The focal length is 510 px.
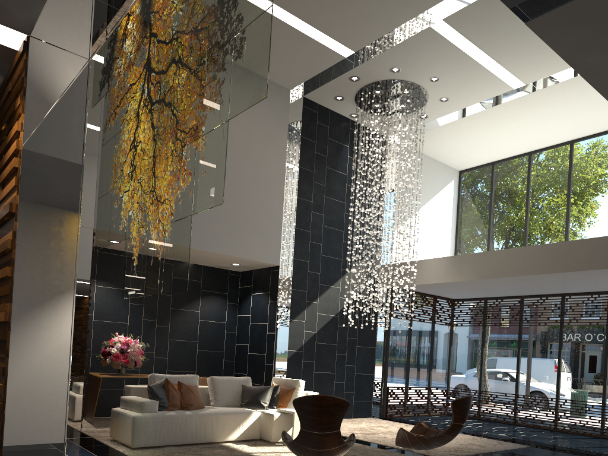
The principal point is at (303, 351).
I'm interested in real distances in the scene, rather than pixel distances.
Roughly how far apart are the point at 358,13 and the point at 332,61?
1198 millimetres

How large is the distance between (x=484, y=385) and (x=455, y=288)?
2.56 metres

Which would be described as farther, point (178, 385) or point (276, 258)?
point (276, 258)

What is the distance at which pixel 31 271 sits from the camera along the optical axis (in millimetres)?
2696

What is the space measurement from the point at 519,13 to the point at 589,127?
9267 mm

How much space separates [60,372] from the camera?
2.80 meters

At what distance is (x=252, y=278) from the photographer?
32.0 feet

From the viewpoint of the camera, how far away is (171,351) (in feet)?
30.3

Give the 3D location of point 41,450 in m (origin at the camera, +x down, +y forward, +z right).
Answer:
(0.54, 2.75, -1.41)

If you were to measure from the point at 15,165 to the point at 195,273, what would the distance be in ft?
22.6

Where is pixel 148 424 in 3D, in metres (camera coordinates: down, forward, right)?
(0.87, 6.05, -1.84)

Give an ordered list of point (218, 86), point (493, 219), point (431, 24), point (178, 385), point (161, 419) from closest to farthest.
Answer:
1. point (218, 86)
2. point (161, 419)
3. point (178, 385)
4. point (431, 24)
5. point (493, 219)

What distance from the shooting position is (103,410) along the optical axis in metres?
8.50

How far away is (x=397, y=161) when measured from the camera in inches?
347

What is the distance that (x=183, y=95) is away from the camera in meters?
4.04

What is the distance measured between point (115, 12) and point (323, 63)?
667 centimetres

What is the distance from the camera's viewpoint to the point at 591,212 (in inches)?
397

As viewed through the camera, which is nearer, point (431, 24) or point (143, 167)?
point (143, 167)

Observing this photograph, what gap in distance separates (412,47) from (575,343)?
6331 millimetres

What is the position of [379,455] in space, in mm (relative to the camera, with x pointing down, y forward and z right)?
(1338, 6545, 968)

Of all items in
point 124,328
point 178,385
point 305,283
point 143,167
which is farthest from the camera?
point 305,283

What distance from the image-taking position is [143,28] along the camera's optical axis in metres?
4.78

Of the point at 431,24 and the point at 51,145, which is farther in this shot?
the point at 431,24
